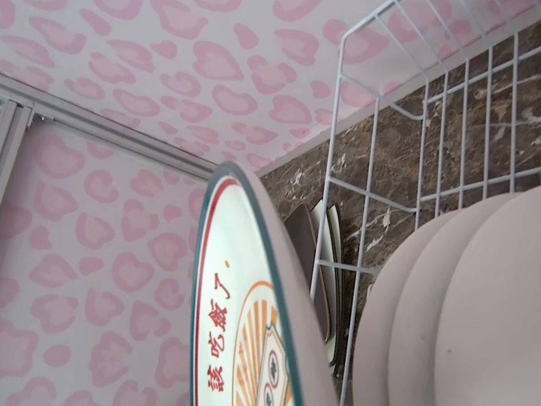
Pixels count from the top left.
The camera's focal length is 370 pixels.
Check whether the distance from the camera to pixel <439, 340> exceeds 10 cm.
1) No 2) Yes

2

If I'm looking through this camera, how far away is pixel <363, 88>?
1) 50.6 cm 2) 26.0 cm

1

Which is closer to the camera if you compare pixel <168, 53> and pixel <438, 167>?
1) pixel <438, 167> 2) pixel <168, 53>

1

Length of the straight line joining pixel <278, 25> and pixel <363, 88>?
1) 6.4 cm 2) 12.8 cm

2

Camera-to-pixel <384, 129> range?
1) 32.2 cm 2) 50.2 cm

2

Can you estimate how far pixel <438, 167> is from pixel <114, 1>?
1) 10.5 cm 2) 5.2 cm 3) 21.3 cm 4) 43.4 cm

4

